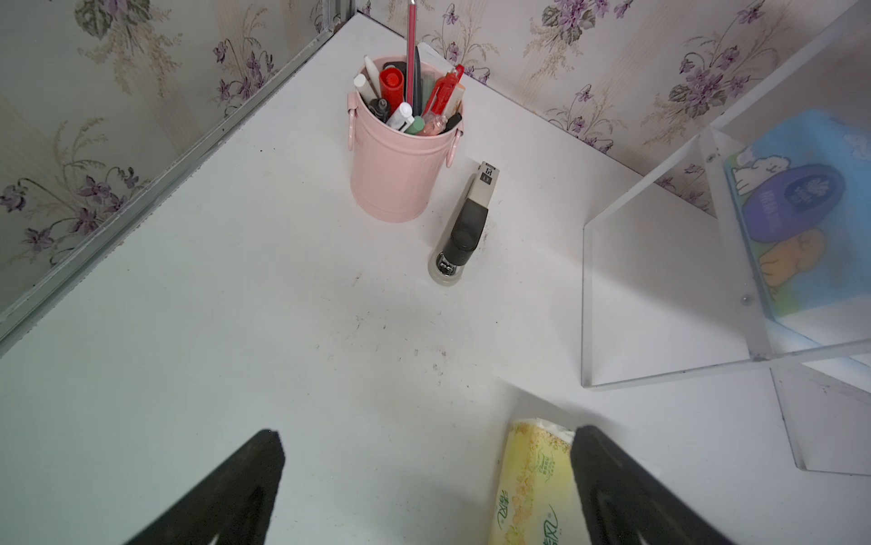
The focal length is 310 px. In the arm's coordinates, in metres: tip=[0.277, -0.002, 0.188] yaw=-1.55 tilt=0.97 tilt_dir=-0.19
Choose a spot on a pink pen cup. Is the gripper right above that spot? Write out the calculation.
Pink pen cup: pixel (397, 160)
Where the gripper would land: (369, 437)
Gap right in the image ≈ -0.002 m
Gap up in the image ≈ 0.195 m
Image right, in the arm's axes = (cos(yaw), sin(yaw)) = (cos(-1.55), sin(-1.55)) = (0.021, -1.000)
Image up, in the arm's axes = (-sin(yaw), cos(yaw)) = (1.000, 0.021)
Move = gap right × image right + gap up × image up = -0.002 × (0.021, -1.000) + 0.195 × (1.000, 0.021) = (0.195, 0.006) m
Goal = tip + move = (0.277, -0.002) + (0.195, 0.006) = (0.472, 0.004) m
Length of the move = √(0.195² + 0.006²) = 0.195 m
Lined up (within 0.02 m)? 0.195 ≥ 0.02, so no
